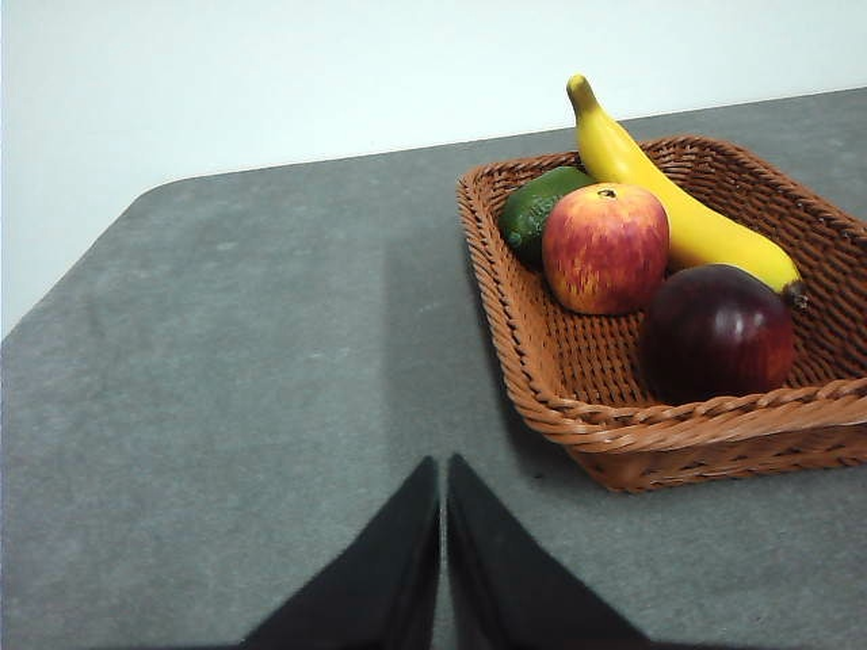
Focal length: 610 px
The wicker basket at (596, 434) lies ahead of the gripper tips, along the gripper axis, by 8 centimetres.
In gripper coordinates, the offset from the fingertips to the banana at (678, 205) is 14 centimetres right, 1 centimetre up and 27 centimetres forward.
Measured sideways from the fingers, the position of the apple at (604, 245) is 8 centimetres right.
The apple at (604, 245) lies ahead of the gripper tips, along the gripper axis, by 21 centimetres.
